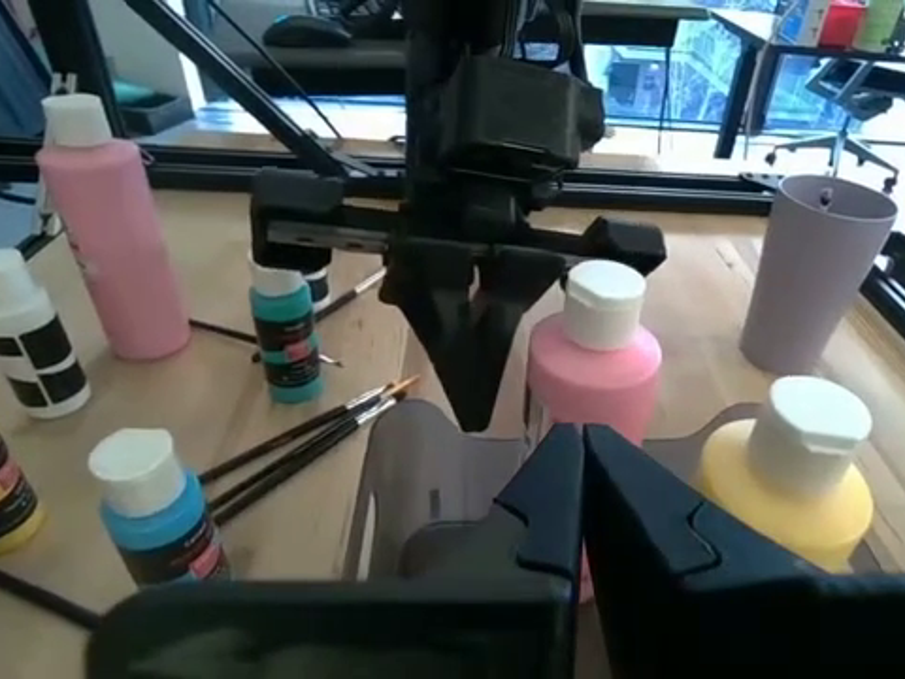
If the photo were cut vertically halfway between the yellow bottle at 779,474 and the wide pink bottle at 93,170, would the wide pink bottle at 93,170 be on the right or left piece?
left
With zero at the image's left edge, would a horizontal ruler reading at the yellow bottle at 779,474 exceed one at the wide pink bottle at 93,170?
yes
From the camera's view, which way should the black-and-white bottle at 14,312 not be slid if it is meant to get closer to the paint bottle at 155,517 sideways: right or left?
left
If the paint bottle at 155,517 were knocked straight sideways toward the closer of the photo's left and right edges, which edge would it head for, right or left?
left
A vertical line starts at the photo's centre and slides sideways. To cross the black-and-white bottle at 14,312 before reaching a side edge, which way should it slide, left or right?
left
